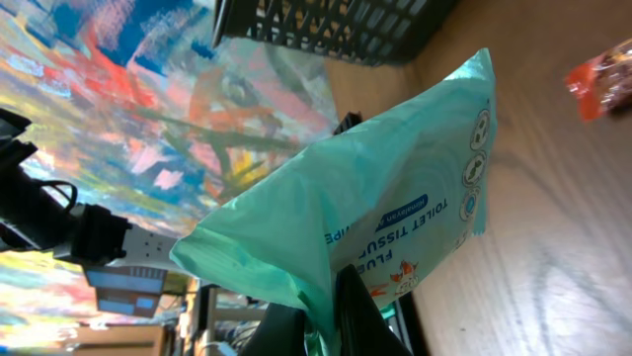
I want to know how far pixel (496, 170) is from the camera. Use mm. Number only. 329
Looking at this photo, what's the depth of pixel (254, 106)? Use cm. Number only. 104.9
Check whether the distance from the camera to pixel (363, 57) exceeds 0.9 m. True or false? false
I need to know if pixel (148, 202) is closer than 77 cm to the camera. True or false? false
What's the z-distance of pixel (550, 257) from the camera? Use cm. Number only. 26.9
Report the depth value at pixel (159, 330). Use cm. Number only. 350.0
